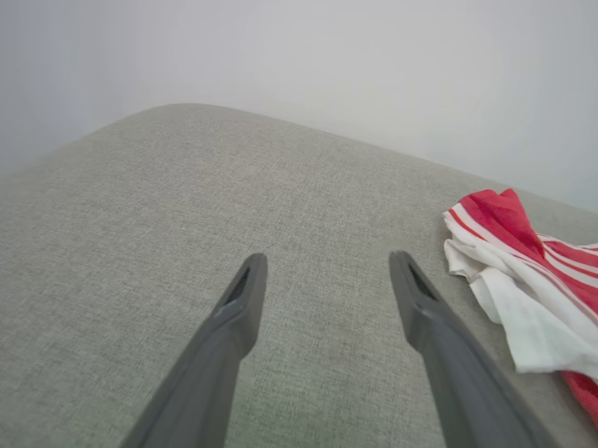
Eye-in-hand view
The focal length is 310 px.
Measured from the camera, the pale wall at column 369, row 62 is 46 cm away.
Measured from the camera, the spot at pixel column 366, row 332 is 17 cm away.
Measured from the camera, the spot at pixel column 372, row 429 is 14 cm away.
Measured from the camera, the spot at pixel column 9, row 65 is 57 cm away.
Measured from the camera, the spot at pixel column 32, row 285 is 18 cm away.
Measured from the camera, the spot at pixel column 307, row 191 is 27 cm away.
